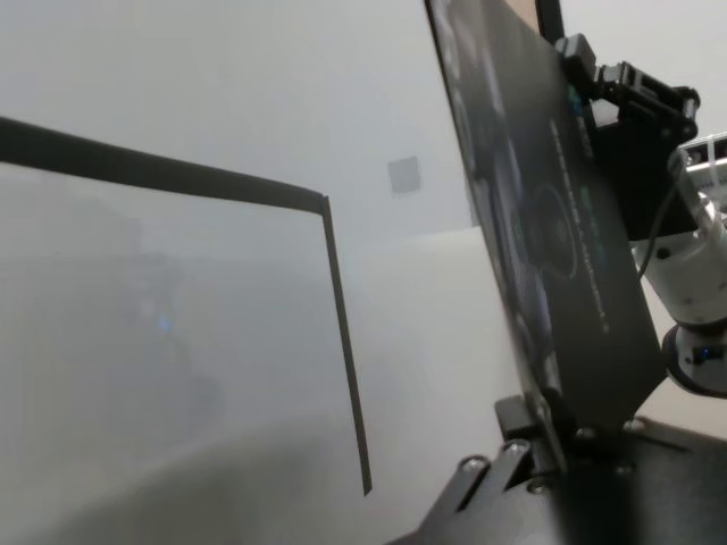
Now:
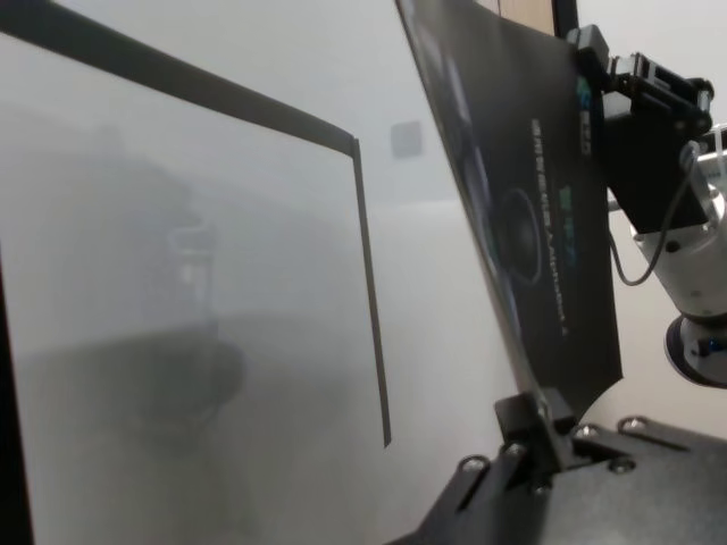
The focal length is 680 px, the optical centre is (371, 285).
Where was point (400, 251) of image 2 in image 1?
[376, 298]
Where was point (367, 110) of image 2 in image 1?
[335, 167]
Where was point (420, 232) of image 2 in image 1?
[399, 276]
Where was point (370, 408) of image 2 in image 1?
[348, 456]
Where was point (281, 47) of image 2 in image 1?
[239, 121]
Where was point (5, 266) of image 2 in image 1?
out of view
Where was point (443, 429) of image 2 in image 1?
[431, 469]
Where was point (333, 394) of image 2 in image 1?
[306, 448]
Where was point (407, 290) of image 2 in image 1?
[385, 335]
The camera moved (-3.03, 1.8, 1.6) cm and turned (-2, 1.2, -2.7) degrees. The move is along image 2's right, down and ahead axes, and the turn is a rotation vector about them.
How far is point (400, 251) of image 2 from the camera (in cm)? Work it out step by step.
Match in image 1: (376, 298)
Lens distortion: small
Corrected for the turn = (376, 298) rotated by (2, -1.2, 2.7) degrees = (362, 274)
Disparity in x = 362 - 400 = -38 px
Pixels from centre = 362 - 371 = -9 px
Depth = (focal length × move right - pixels from centre × move ahead) / disparity = (680 × (-3.03) - (-9) × 1.6) / (-38) = (-2060.4 - (-14.4)) / (-38) = -2046 / (-38) = 53.8 cm
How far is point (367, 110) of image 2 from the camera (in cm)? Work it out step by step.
Match in image 1: (335, 167)
Lens distortion: small
Corrected for the turn = (335, 167) rotated by (2, -1.2, 2.7) degrees = (327, 140)
Disparity in x = 327 - 367 = -40 px
Pixels from centre = 327 - 371 = -44 px
Depth = (focal length × move right - pixels from centre × move ahead) / disparity = (680 × (-3.03) - (-44) × 1.6) / (-40) = (-2060.4 - (-70.4)) / (-40) = -1990 / (-40) = 49.8 cm
